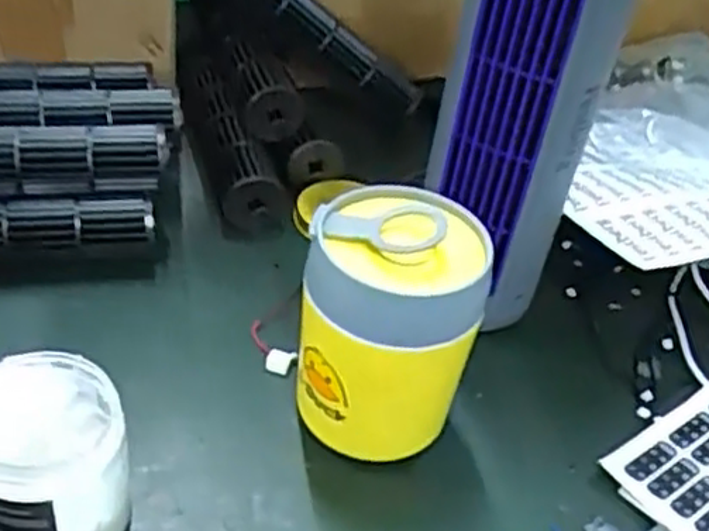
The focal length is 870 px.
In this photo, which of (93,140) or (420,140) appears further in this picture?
(420,140)

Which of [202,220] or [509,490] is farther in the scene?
[202,220]

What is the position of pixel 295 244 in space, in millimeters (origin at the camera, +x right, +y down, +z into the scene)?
(-43, -15, 628)

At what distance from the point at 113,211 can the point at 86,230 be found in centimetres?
2.1

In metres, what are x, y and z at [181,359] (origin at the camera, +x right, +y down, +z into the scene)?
(-0.112, 0.061, 0.559)

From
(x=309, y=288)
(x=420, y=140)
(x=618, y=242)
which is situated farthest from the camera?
(x=420, y=140)

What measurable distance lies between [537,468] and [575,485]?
0.023 metres

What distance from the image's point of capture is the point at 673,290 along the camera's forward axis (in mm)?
627

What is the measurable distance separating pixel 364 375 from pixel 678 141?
0.351 meters

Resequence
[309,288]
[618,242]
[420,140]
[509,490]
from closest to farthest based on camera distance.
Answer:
[309,288] → [509,490] → [618,242] → [420,140]

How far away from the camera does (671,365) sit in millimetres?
576

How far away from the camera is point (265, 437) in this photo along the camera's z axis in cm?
49.7

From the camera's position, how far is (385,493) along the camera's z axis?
48.4 cm

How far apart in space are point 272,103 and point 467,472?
31.3 cm

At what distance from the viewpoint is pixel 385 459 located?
48.6 cm

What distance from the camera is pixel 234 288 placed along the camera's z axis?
60.6cm

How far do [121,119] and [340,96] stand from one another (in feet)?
0.780

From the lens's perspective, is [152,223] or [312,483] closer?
[312,483]

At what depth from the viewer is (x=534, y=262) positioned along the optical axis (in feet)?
1.824

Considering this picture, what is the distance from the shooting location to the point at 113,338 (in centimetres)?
56.9

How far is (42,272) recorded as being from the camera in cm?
57.5

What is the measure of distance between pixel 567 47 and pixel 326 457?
255 millimetres

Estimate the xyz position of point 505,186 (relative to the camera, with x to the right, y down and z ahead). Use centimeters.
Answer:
(8.9, -4.6, 52.0)
